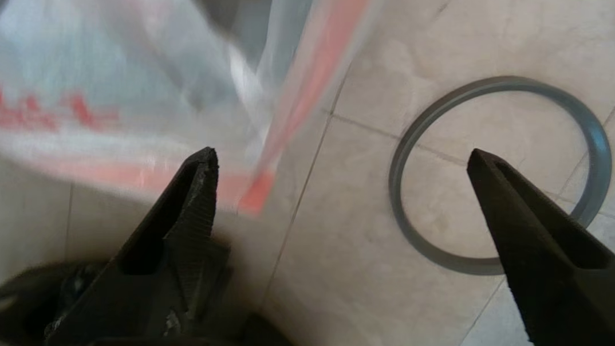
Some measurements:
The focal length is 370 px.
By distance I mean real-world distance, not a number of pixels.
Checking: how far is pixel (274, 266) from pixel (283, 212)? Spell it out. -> four inches
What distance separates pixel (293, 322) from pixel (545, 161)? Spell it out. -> sixteen inches
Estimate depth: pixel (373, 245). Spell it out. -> twenty inches
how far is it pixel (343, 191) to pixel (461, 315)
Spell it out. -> ten inches
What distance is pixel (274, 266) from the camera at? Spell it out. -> twenty-one inches
